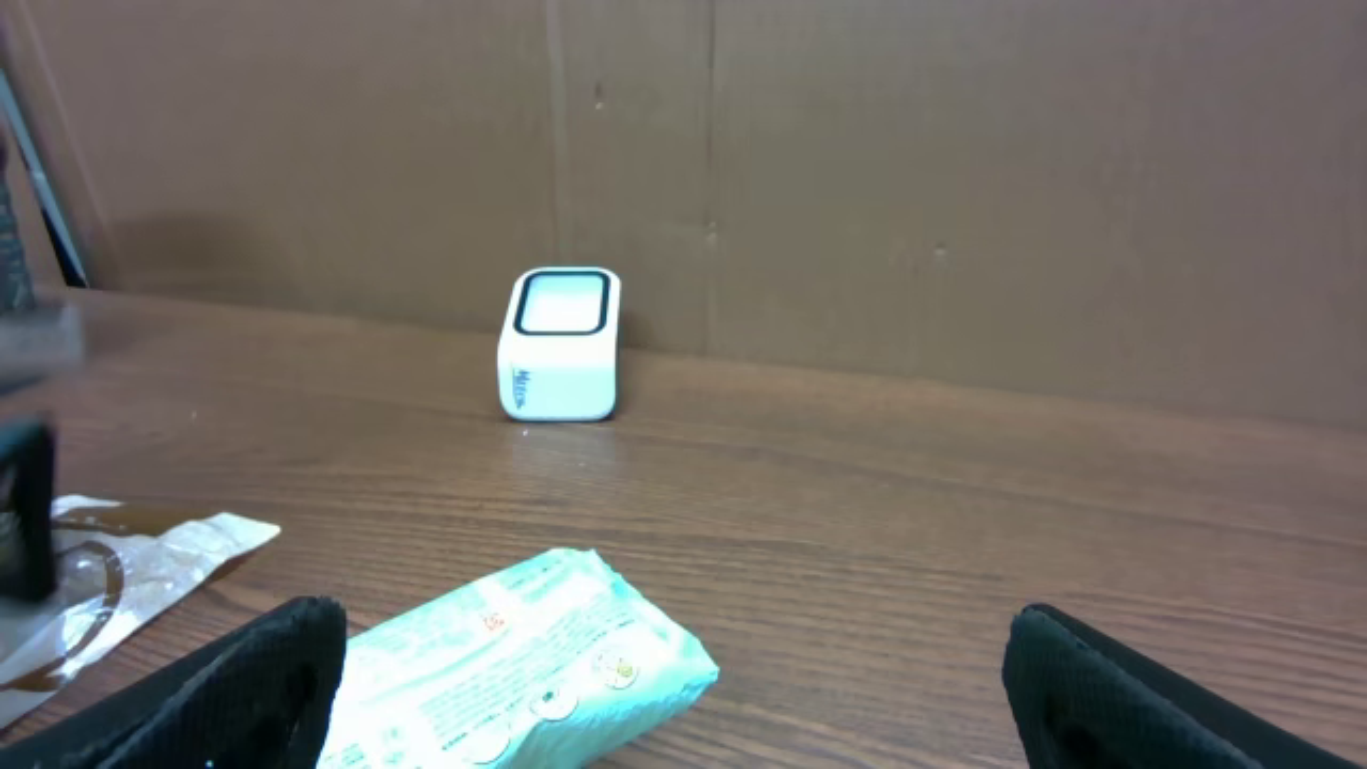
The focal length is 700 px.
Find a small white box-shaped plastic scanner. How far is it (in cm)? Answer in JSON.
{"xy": [558, 342], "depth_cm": 52.2}
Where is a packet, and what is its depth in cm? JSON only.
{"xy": [535, 669], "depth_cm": 18.8}
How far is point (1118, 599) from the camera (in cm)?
36.0
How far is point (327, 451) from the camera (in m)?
0.497
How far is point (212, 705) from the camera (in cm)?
7.0
